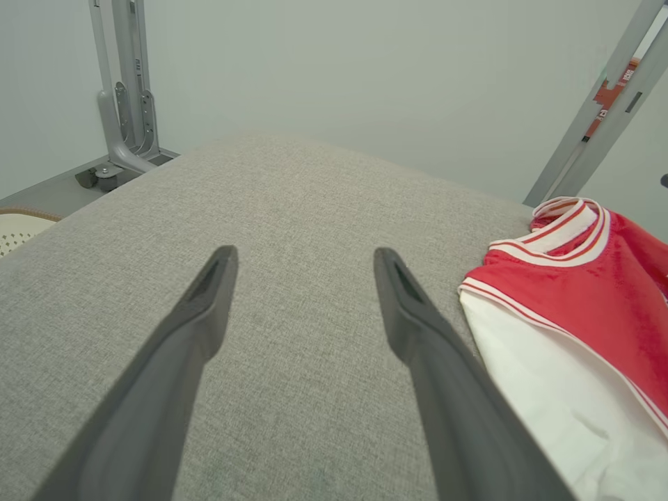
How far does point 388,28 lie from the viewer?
2.081 ft

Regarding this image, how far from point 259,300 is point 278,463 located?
9.9 centimetres

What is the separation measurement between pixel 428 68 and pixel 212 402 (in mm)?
685

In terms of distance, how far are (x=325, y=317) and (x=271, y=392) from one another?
0.062 meters

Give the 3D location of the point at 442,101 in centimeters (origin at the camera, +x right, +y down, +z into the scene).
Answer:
(21.0, -29.2, 68.1)

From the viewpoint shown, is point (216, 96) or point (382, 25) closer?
point (382, 25)

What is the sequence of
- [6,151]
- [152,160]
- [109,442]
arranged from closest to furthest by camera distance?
1. [109,442]
2. [6,151]
3. [152,160]

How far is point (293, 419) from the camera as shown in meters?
0.184

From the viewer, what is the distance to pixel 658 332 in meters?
0.255

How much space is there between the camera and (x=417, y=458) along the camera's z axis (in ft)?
0.602

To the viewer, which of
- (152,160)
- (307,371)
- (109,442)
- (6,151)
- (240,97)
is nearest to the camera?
(109,442)

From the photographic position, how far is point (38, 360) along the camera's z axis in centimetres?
17.7

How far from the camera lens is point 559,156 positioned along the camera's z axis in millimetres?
678

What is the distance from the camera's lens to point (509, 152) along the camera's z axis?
69.9 centimetres

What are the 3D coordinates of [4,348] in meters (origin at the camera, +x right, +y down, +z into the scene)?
(-0.196, 0.059, 0.177)

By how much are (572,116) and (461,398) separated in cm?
74.7

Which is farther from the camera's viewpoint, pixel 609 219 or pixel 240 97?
pixel 240 97

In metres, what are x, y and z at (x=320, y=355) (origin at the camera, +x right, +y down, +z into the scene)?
(-0.009, 0.065, 0.212)

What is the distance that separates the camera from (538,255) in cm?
31.2

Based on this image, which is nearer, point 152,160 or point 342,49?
point 342,49

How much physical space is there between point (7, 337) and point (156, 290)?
91mm

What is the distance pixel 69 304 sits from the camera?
20.5 centimetres

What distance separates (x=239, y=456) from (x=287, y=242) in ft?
0.524
